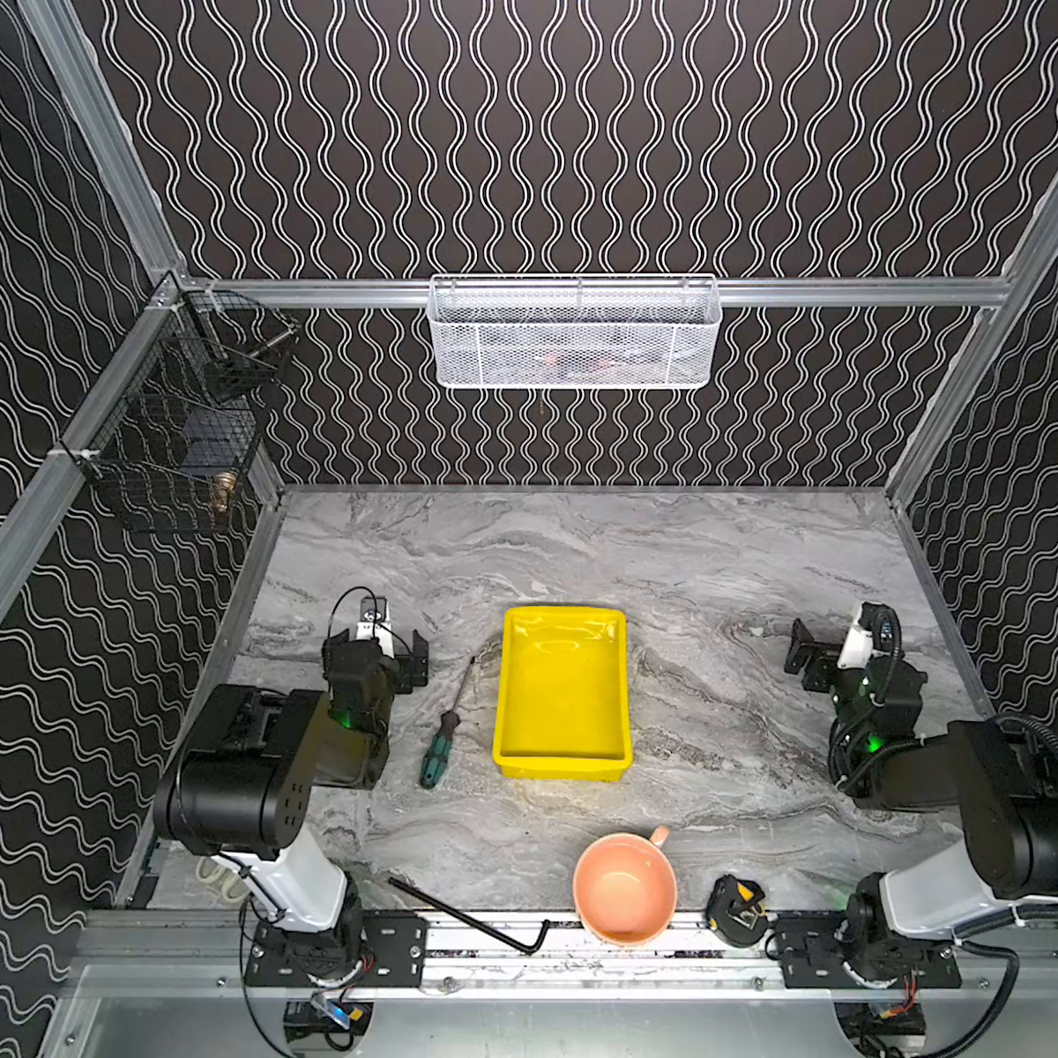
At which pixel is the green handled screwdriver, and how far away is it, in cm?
(437, 756), 88.4 cm
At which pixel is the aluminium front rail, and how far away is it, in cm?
(1057, 958), 76.8 cm
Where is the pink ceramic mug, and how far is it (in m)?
(626, 882), 0.800 m
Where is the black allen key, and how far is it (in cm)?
(529, 949), 76.2 cm
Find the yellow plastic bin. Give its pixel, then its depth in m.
(564, 674), 0.990 m
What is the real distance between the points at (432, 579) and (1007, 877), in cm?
84.8
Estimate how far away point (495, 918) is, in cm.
79.2
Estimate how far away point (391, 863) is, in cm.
82.4
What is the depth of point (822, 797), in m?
0.875
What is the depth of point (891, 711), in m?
0.699
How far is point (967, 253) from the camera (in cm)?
92.1
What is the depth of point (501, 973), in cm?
74.9
